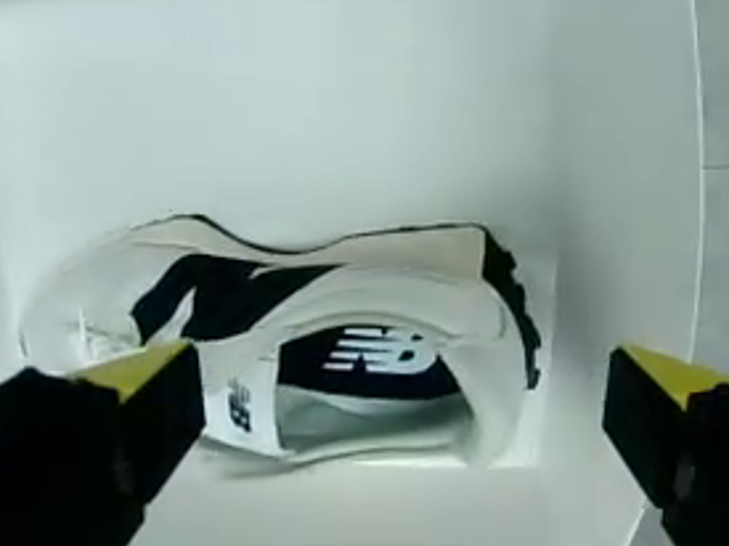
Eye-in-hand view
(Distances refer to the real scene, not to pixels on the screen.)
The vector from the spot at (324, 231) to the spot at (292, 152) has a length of 45 millimetres.
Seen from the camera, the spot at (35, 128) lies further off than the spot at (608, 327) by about 89 millimetres.
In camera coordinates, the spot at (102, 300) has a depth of 271 millimetres.
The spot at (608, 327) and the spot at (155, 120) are 252 millimetres apart.
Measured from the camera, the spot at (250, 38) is 265 millimetres away.
